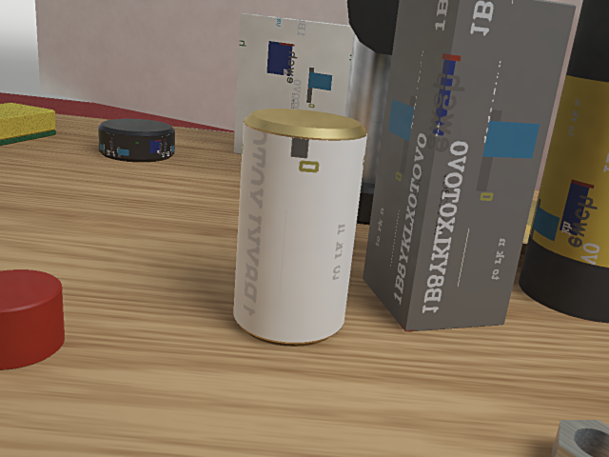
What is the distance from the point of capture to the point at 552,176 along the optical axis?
38.8 centimetres

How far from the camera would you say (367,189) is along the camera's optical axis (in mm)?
521

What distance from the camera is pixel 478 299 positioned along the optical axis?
355mm

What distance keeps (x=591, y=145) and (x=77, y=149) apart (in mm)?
565

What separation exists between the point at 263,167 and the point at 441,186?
0.100 m

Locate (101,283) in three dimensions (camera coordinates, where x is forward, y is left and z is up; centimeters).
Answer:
(37.9, 12.9, -3.5)

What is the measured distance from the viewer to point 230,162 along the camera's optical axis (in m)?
0.710

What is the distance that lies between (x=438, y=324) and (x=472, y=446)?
0.104 m

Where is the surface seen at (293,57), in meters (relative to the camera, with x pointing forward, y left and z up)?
(0.688, 0.012, 0.201)

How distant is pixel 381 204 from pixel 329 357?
11.5 cm

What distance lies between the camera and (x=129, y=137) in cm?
65.4

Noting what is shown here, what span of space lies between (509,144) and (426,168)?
50mm

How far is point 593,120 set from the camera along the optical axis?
355 mm

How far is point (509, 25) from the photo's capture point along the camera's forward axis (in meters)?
0.297

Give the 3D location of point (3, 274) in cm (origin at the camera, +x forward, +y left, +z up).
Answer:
(30.8, 15.4, -2.4)

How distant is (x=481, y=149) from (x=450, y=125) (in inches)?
1.01

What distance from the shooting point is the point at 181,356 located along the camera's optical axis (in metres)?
0.307

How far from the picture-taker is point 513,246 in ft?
1.140
